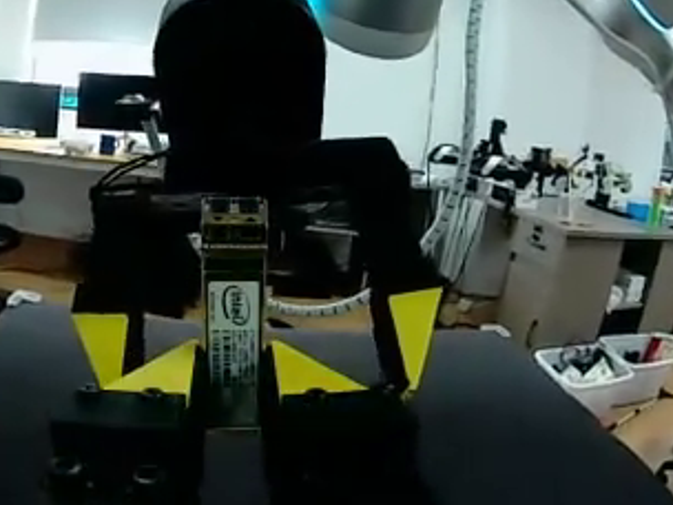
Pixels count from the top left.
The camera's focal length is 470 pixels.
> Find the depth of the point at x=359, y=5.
Around 0.28 m
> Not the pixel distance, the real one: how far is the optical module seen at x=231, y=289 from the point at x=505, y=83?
Around 3.27 m
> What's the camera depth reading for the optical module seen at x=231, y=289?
Around 0.11 m
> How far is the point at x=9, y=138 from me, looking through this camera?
Around 2.25 m
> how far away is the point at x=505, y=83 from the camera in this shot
Around 2.93 m
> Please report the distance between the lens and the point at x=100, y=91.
Around 2.37 m
